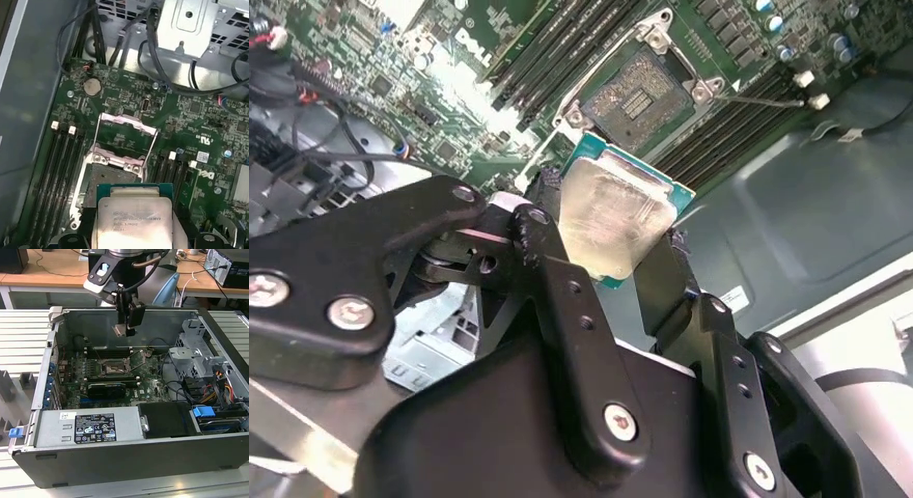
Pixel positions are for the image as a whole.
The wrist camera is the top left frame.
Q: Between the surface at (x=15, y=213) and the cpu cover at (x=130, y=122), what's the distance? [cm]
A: 16.7
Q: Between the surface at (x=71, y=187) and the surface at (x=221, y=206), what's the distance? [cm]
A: 17.3
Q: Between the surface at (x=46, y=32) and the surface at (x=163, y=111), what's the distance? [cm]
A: 15.5
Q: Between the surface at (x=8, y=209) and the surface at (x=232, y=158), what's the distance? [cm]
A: 25.4
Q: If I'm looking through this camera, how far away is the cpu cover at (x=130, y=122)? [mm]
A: 311
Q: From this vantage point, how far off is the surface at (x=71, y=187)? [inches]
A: 12.4
